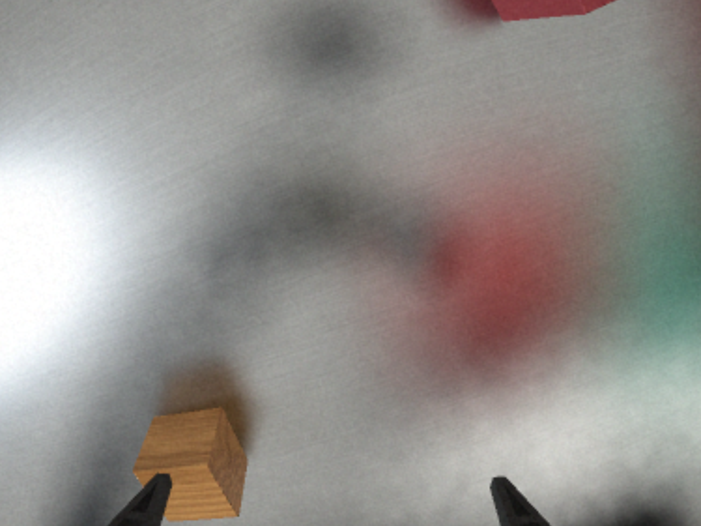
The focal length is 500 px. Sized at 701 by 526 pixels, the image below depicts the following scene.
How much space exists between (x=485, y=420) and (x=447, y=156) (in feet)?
0.347

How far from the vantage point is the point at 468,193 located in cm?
14.6

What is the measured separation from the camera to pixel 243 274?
154mm

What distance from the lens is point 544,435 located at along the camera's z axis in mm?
190

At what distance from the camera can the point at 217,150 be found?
0.451ft

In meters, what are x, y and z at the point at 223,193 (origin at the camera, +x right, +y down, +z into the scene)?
(-0.038, -0.021, 0.143)

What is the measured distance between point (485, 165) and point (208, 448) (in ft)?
0.423

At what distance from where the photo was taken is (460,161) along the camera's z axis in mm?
142

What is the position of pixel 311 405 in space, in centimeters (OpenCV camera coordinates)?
(-1.4, 5.2, 17.7)

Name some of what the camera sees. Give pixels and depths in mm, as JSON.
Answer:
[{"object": "block", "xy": [195, 465], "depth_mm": 150}]

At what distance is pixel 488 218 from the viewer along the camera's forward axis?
149mm

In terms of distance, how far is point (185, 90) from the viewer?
0.130 meters

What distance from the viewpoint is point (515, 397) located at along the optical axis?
0.180 m
